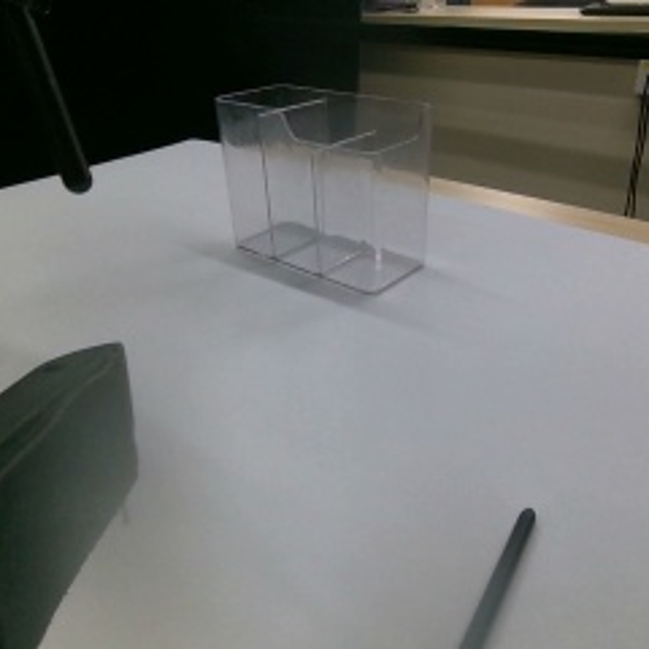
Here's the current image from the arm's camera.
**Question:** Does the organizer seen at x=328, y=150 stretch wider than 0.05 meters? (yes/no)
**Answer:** yes

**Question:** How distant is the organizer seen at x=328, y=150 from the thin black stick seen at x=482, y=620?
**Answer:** 9.4 inches

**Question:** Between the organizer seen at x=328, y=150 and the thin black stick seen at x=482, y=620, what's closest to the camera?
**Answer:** the thin black stick

